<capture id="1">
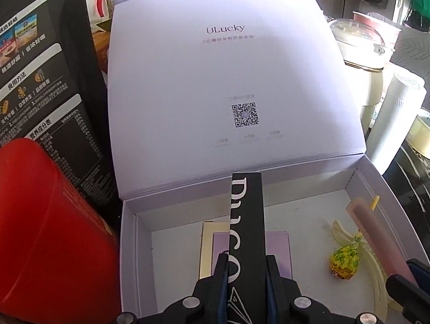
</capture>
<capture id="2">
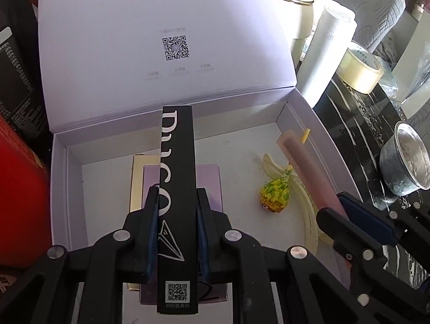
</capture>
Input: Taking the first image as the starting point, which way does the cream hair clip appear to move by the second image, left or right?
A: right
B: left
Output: B
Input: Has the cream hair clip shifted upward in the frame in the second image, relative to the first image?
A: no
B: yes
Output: B
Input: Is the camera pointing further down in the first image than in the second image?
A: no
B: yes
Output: A
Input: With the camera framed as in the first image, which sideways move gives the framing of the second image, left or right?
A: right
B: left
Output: A
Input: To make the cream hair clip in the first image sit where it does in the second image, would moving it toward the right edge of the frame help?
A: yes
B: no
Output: B
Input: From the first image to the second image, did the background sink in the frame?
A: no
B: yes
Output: A
